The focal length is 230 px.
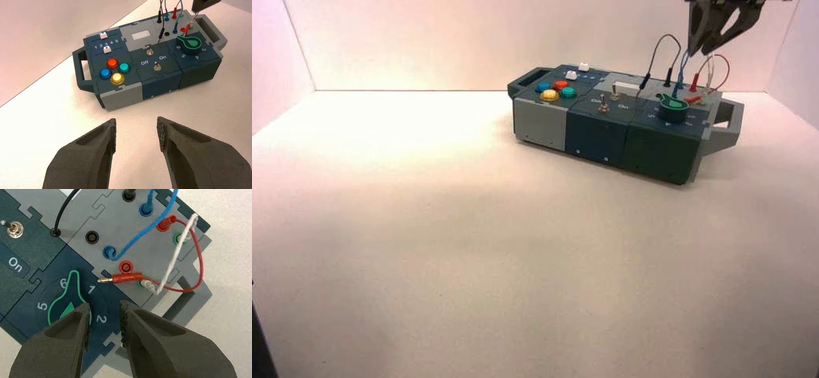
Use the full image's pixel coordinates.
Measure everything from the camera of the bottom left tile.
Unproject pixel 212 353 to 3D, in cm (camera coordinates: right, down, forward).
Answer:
(2.7, 2.2, 8.2)

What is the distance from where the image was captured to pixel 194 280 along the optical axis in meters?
0.25

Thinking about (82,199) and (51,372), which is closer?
(51,372)

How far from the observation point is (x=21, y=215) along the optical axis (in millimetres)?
219

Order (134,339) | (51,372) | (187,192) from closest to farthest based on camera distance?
(51,372) → (134,339) → (187,192)

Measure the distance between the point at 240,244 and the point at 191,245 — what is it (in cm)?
13.1

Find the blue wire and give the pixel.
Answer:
(138, 235)

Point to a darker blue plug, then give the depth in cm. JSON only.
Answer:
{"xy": [145, 208], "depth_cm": 22.7}

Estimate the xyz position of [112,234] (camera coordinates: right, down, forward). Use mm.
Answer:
(-14, -50, 233)

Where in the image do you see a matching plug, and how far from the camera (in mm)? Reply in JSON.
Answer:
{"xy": [109, 252], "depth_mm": 229}

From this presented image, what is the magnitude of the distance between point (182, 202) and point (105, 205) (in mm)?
77

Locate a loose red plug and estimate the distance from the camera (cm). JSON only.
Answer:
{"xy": [127, 277], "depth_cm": 23.0}

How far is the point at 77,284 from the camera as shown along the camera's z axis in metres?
0.22

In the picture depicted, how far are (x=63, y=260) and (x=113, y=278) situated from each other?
0.175ft

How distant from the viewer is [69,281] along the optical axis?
0.722 ft

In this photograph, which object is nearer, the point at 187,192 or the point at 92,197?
the point at 92,197

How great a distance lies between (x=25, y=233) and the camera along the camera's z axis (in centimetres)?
22.1

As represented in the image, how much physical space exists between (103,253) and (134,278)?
0.04 metres

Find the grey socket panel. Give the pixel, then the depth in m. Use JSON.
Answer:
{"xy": [80, 236], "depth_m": 0.229}

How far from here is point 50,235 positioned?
225 millimetres

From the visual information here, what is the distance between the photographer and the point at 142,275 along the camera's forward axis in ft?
0.76

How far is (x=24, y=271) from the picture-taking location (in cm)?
22.4

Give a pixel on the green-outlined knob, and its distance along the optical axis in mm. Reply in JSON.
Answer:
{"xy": [68, 301], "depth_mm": 223}
